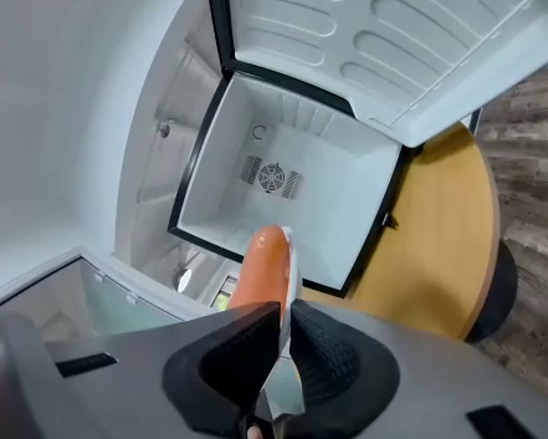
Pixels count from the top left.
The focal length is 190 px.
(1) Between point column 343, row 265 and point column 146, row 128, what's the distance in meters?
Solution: Approximately 1.60 metres
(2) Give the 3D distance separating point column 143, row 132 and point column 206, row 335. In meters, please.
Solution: Approximately 1.65 metres
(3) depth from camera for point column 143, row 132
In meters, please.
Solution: Approximately 1.21 metres
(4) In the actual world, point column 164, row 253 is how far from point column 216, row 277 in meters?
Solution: Approximately 1.56 metres
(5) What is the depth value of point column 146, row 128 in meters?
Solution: Approximately 1.21 metres
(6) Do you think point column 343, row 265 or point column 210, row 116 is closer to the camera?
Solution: Point column 210, row 116
